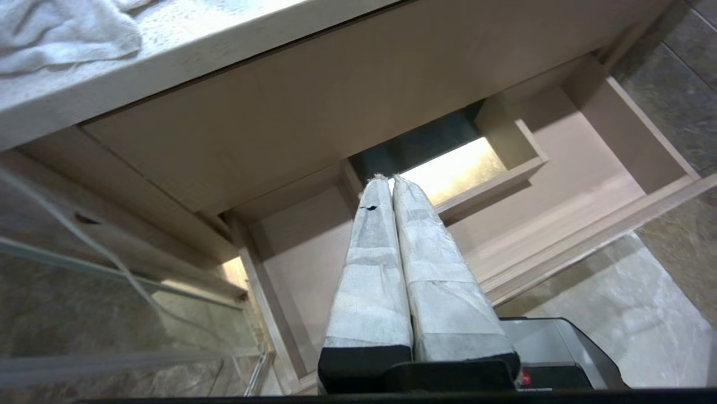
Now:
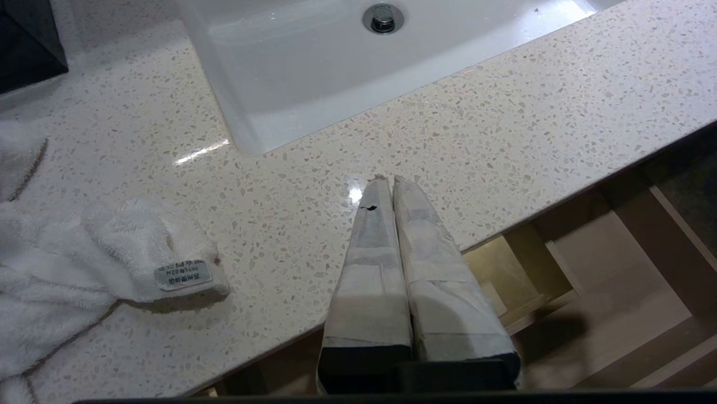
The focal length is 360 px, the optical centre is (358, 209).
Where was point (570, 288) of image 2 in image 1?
[535, 156]
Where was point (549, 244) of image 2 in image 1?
[519, 123]
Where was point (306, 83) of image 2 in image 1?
out of view
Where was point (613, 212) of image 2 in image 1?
[579, 113]
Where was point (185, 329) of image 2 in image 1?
out of view
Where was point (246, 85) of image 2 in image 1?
out of view
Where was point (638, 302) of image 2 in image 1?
[600, 184]
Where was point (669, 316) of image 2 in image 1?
[626, 195]
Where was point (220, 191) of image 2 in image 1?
out of view
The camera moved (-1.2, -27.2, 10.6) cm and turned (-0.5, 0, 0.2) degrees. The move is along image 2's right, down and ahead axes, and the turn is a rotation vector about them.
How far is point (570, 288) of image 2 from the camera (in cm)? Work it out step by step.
Same point in image 1: (535, 156)
Lens distortion: small
Without the rotation = (535, 156) rotated by (0.5, 0, -0.2) degrees = (535, 152)
Disparity in y = 152 - 288 = -136 px
Pixels from centre = 152 - 209 = -57 px
Depth = (focal length × move down - pixels from centre × move ahead) / disparity = (360 × (-27.2) - (-57) × 10.6) / (-136) = (-9792 - (-604.2)) / (-136) = -9187.8 / (-136) = 67.6 cm
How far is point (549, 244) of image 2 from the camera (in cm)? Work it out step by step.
Same point in image 1: (519, 123)
Lens distortion: small
Without the rotation = (519, 123) rotated by (0.5, 0, -0.2) degrees = (519, 119)
Disparity in y = 119 - 244 = -125 px
Pixels from centre = 119 - 209 = -90 px
Depth = (focal length × move down - pixels from centre × move ahead) / disparity = (360 × (-27.2) - (-90) × 10.6) / (-125) = (-9792 - (-954)) / (-125) = -8838 / (-125) = 70.7 cm
